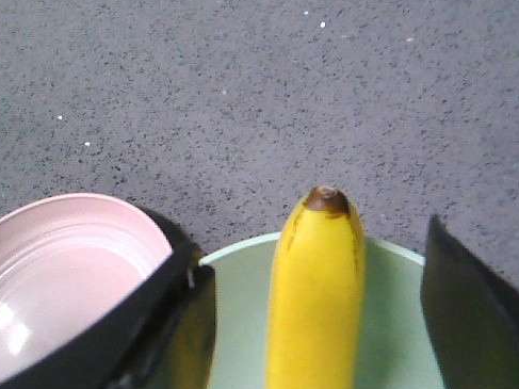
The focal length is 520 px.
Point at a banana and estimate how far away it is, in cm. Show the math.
Location: (319, 262)
Edges: (270, 291), (362, 299)
Span in the image = √((362 - 270)² + (299 - 291)²) = 92 px
Actual span ≈ 3.6 cm
Distance = focal length × actual span / span in the image = 520 × 3.6 / 92 = 20.3 cm
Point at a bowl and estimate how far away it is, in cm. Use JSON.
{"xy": [396, 367], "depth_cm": 26.1}
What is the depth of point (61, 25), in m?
0.520
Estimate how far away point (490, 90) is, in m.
0.367
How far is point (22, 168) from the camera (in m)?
0.425
